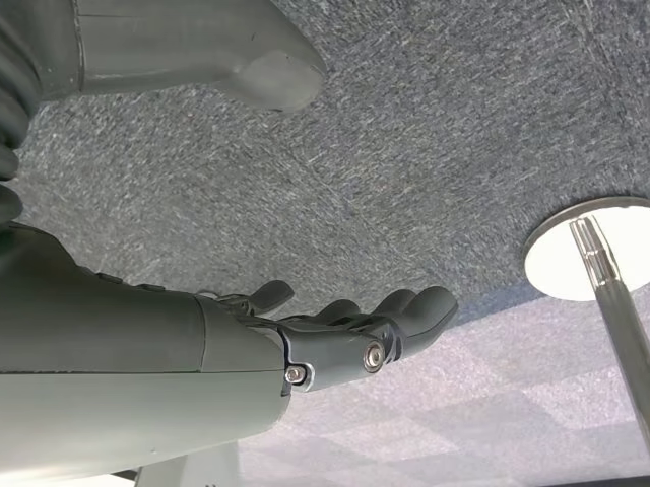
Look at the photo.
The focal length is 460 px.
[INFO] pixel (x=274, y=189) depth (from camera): 975 mm
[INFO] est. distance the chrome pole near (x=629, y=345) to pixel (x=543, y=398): 880 mm
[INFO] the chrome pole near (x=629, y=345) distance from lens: 703 mm
